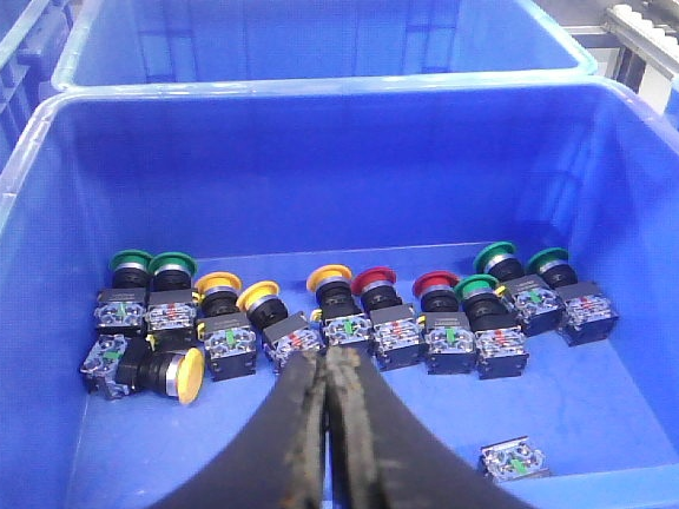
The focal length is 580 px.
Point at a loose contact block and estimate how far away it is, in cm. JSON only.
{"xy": [515, 461], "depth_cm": 36.0}
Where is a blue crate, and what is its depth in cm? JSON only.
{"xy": [17, 212], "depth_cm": 32.0}
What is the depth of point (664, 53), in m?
0.971
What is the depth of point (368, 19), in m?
0.707
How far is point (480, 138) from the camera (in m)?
0.469
